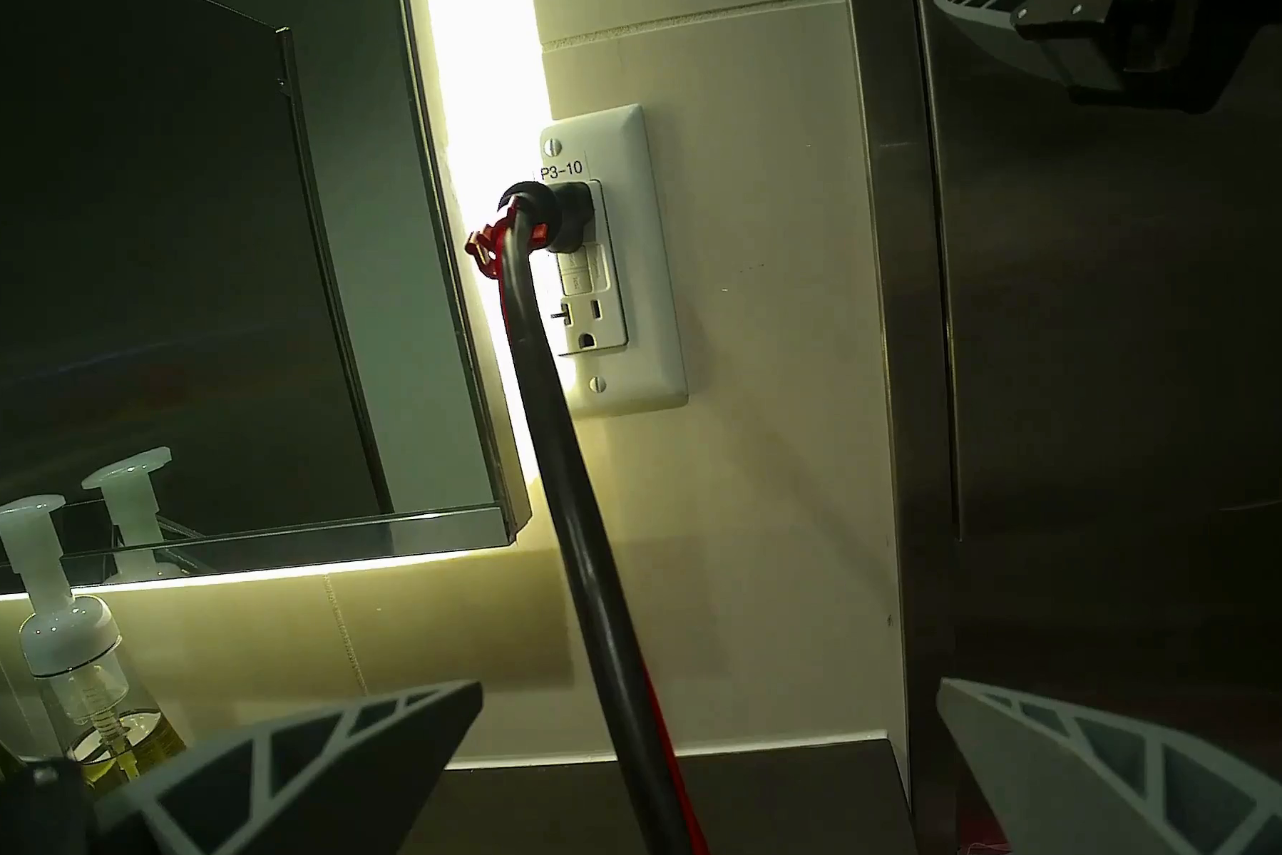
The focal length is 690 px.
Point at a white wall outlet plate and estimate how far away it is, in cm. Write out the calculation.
Position in the image: (604, 297)
Edge pixels: (575, 118), (624, 412)
Size in the image = sqrt((624 - 575)^2 + (412 - 118)^2) = 298 px
Physical size: about 12.0 cm
Distance from the camera = focal length * physical size / size in the image = 690 * 12.0 / 298 = 27.8 cm
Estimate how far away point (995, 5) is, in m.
0.198
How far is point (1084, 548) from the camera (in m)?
0.310
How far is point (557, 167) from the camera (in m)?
0.268
